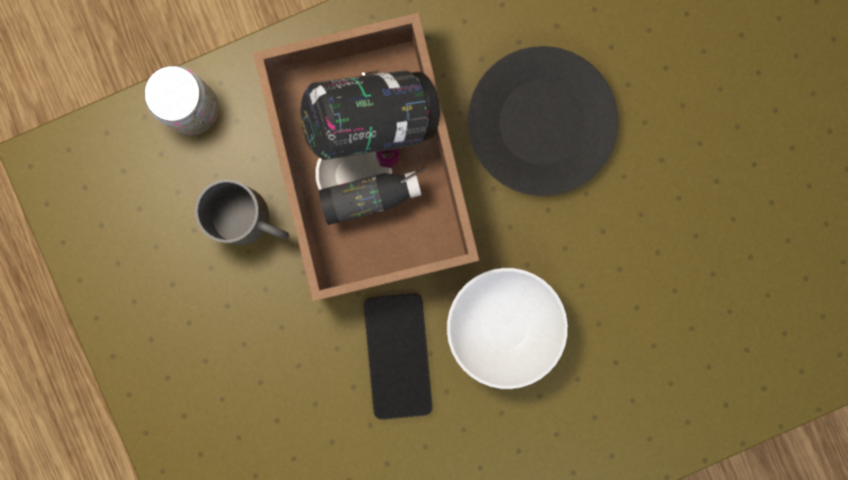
Input: What's the camera's distance to point [540, 89]? Report lengths in m.
Output: 1.70 m.
Input: So how far is the plate at [542, 121] from the jar at [369, 113]? Report lengths in m.
Output: 0.27 m.
Input: Report the depth value at the plate at [542, 121]. Report lengths in m.
Output: 1.69 m.
Input: Estimate the distance between the camera and the jar at [369, 113]. Report lengths in m.
Output: 1.52 m.
Input: Checking: how far is point [251, 68] from point [519, 275]? Report lengths in m.
Output: 0.43 m.
Input: From where this photo was taken, how far away is the bottle at [366, 196]? Report lengths in m.
Output: 1.62 m.
